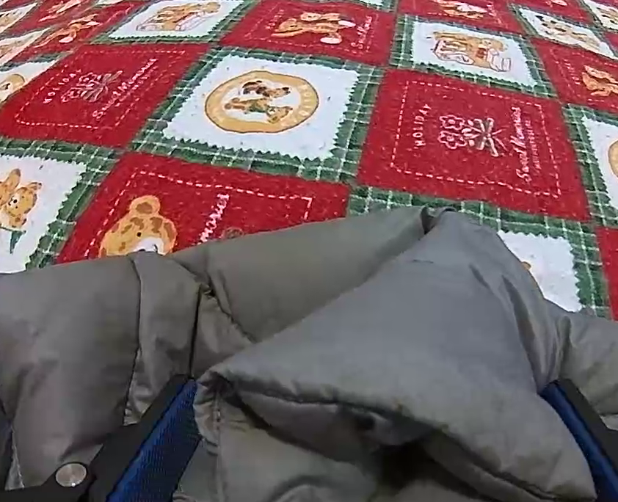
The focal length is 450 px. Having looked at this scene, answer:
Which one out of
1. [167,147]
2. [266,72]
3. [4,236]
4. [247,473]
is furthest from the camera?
[266,72]

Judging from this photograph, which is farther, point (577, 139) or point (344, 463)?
point (577, 139)

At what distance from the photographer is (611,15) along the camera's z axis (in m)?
0.332

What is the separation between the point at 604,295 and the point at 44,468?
0.161 meters

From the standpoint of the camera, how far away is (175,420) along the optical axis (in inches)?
3.44

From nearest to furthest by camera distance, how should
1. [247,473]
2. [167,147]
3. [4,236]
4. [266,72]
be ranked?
1. [247,473]
2. [4,236]
3. [167,147]
4. [266,72]

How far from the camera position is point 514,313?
88 mm

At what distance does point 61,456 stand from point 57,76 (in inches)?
8.48

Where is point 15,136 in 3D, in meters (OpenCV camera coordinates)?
(-0.143, -0.054, 0.179)

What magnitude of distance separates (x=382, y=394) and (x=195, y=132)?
0.139m

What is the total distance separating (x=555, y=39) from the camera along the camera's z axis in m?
0.264

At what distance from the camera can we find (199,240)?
0.136 meters

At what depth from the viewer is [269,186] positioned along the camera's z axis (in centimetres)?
15.1

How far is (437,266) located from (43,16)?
410mm

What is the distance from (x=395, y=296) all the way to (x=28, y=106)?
0.218m

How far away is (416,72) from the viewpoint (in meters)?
0.208

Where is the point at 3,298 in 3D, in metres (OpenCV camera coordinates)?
(-0.076, 0.011, 0.093)

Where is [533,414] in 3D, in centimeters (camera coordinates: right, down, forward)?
(3.9, 2.9, 6.8)

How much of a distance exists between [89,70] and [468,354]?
240 millimetres

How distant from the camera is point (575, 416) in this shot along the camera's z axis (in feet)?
0.250

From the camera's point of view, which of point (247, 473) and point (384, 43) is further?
point (384, 43)

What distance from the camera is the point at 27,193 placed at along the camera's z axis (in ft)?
0.503

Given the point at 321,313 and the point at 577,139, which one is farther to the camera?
the point at 577,139
